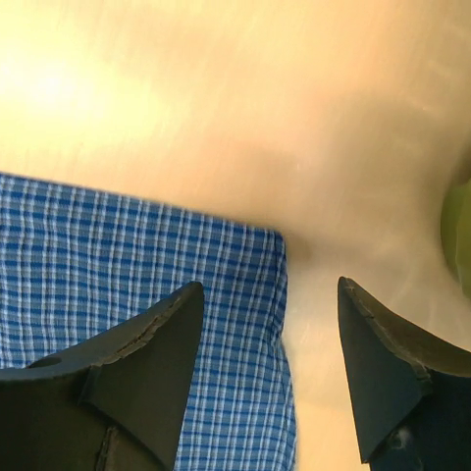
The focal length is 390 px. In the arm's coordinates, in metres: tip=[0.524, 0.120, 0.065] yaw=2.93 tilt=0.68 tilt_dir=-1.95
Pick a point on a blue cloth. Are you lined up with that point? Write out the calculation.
Blue cloth: pixel (67, 260)
Spot straight below the gripper: (263, 265)
Offset right in the picture ≈ -0.087 m
Offset up in the picture ≈ 0.007 m
Picture right, in the arm's axes = (cos(yaw), sin(yaw)) = (cos(2.93), sin(2.93)) = (-0.978, 0.210)
Picture up, in the arm's axes = (-sin(yaw), cos(yaw)) = (-0.210, -0.978)
Move = offset right * picture right + offset up * picture up = -0.087 * (-0.978, 0.210) + 0.007 * (-0.210, -0.978) = (0.084, -0.025) m
New position = tip + move = (0.524, 0.120) + (0.084, -0.025) = (0.608, 0.095) m
Length of the move = sqrt(0.084^2 + (-0.025)^2) = 0.088 m
Lined up (within 0.02 m)? 0.088 >= 0.02, so no
